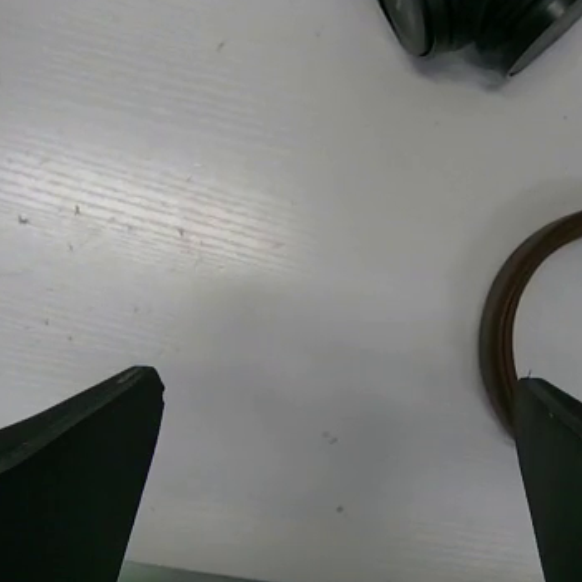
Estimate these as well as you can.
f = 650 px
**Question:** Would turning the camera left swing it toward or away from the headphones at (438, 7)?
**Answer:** Away from.

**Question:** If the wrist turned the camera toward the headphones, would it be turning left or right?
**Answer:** Right.

